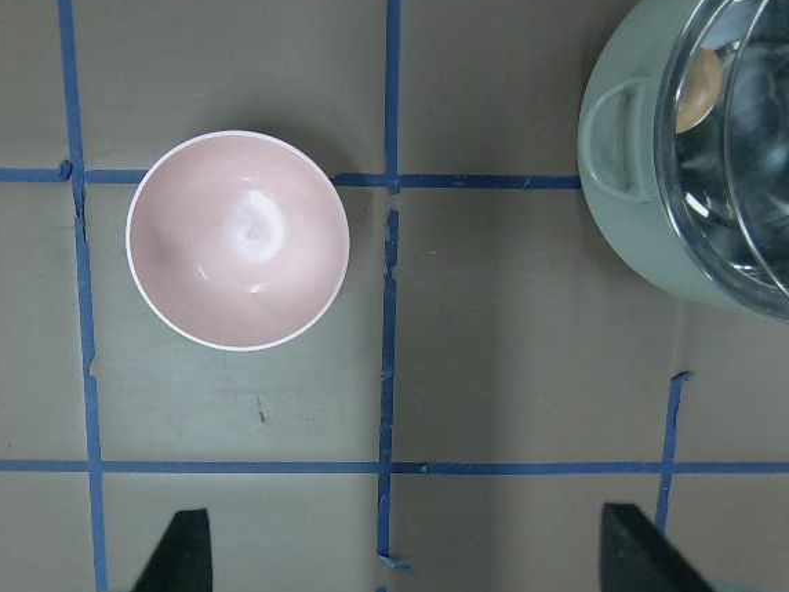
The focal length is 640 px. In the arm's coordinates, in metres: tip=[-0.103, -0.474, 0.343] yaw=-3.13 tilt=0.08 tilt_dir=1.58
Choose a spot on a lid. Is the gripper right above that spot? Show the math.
Lid: pixel (756, 91)
Where the gripper would land: (367, 285)
Gap right in the picture ≈ 0.262 m
Gap up in the picture ≈ 0.137 m
Picture right, in the arm's axes = (cos(yaw), sin(yaw)) = (cos(-3.13), sin(-3.13)) = (-1.000, -0.012)
Picture up, in the arm's axes = (-sin(yaw), cos(yaw)) = (0.012, -1.000)
Move = gap right × picture right + gap up × picture up = 0.262 × (-1.000, -0.012) + 0.137 × (0.012, -1.000) = (-0.260, -0.140) m
Goal = tip + move = (-0.103, -0.474) + (-0.260, -0.140) = (-0.363, -0.614) m
Length of the move = √((-0.260)² + (-0.140)²) = 0.295 m
Lined up (within 0.02 m)? 0.295 ≥ 0.02, so no
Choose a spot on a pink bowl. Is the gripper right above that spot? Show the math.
Pink bowl: pixel (239, 243)
Where the gripper would land: (367, 285)
Gap right in the picture ≈ -0.097 m
Gap up in the picture ≈ 0.034 m
Picture right, in the arm's axes = (cos(yaw), sin(yaw)) = (cos(-3.13), sin(-3.13)) = (-1.000, -0.012)
Picture up, in the arm's axes = (-sin(yaw), cos(yaw)) = (0.012, -1.000)
Move = gap right × picture right + gap up × picture up = -0.097 × (-1.000, -0.012) + 0.034 × (0.012, -1.000) = (0.097, -0.033) m
Goal = tip + move = (-0.103, -0.474) + (0.097, -0.033) = (-0.006, -0.507) m
Length of the move = √(0.097² + (-0.033)²) = 0.102 m
Lined up (within 0.02 m)? 0.102 ≥ 0.02, so no
